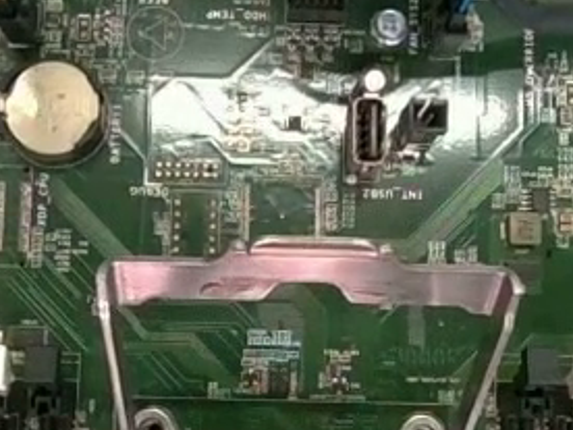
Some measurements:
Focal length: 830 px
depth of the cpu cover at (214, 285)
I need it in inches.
4.7 inches.
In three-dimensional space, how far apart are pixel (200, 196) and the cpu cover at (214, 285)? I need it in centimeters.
5.9 centimeters.
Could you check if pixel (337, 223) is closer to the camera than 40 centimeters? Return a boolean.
True
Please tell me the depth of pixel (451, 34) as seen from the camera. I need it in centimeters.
17.6 centimeters.
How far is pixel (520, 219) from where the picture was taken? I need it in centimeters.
17.6 centimeters.
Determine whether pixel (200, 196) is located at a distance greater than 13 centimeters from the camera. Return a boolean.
True
